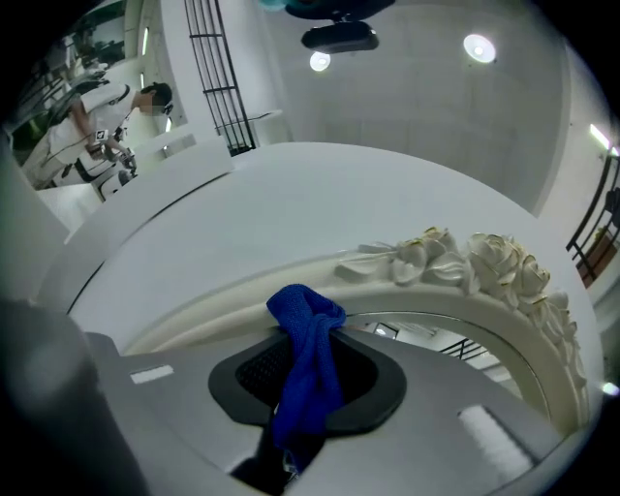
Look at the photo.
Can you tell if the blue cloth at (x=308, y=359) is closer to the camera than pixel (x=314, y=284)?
yes

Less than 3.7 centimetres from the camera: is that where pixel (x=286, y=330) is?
no

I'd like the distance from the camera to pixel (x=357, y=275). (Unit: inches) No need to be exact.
Looks like 4 inches.

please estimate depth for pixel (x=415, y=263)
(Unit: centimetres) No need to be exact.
Pixel (x=415, y=263) sits about 10 centimetres away.

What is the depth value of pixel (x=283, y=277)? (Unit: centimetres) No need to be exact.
Roughly 12 centimetres.

